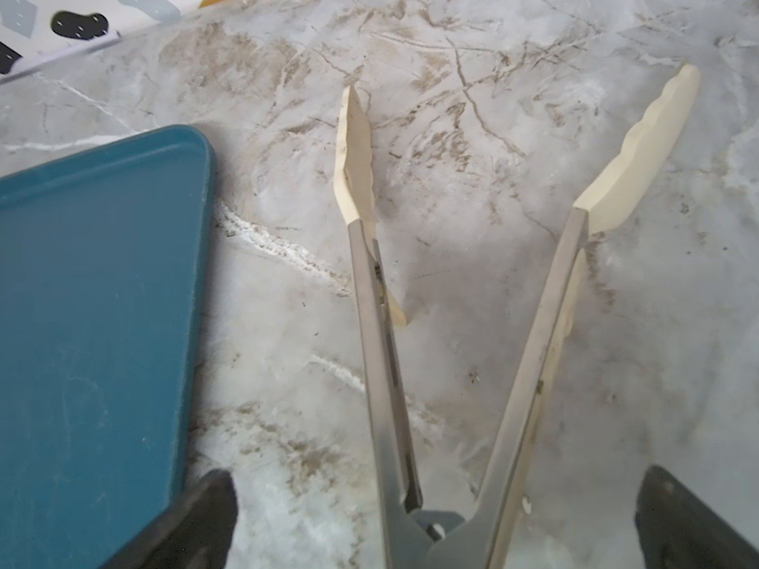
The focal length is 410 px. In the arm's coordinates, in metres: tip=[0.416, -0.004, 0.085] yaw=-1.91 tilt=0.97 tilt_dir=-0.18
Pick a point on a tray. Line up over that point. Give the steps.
Tray: pixel (13, 336)
Spot straight below the gripper: (479, 492)
Error right in the image ≈ -0.253 m
Error up in the image ≈ 0.067 m
Image right, in the arm's axes = (cos(yaw), sin(yaw)) = (cos(-1.91), sin(-1.91)) = (-0.333, -0.943)
Image up, in the arm's axes = (-sin(yaw), cos(yaw)) = (0.943, -0.333)
Move = error right × image right + error up × image up = -0.253 × (-0.333, -0.943) + 0.067 × (0.943, -0.333) = (0.147, 0.216) m
Target = tip + move = (0.416, -0.004) + (0.147, 0.216) = (0.563, 0.212) m
Distance to move = √(0.147² + 0.216²) = 0.261 m
Already lined up (within 0.02 m)? 0.261 ≥ 0.02, so no
